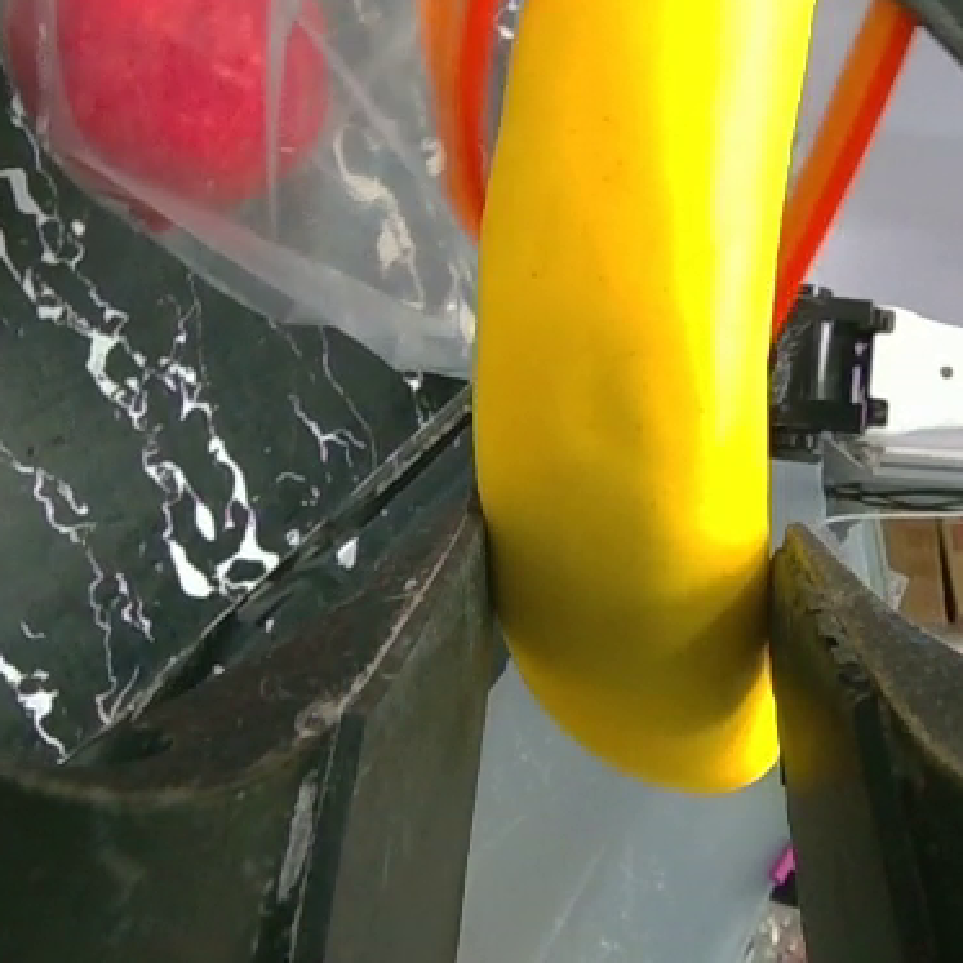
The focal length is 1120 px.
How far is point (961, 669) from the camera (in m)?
0.086
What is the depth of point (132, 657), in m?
0.371
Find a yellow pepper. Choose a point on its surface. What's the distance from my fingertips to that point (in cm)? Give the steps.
Where the fingertips would meet: pixel (628, 515), depth ≈ 14.9 cm
Yellow pepper: pixel (659, 47), depth ≈ 11.7 cm
Ahead = object depth - fingertip depth = 11.7 - 14.9 = -3.2 cm
Right of the fingertips ≈ 0.4 cm
Down from the fingertips ≈ -5.3 cm
Total distance = √(ahead² + right² + down²) = √((-3.2)² + 0.4² + (-5.3)²) = 6.2 cm
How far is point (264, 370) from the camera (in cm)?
41.6
